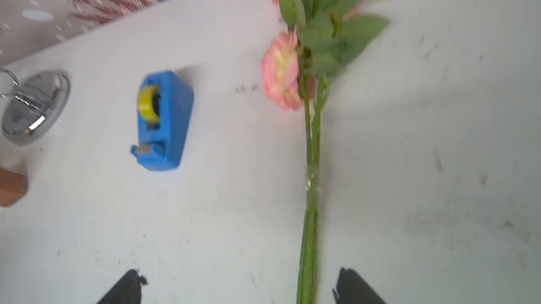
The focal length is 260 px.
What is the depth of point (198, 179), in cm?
31.9
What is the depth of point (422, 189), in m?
0.23
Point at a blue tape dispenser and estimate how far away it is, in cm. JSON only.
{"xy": [165, 94], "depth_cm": 33.1}
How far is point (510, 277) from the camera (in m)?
0.19
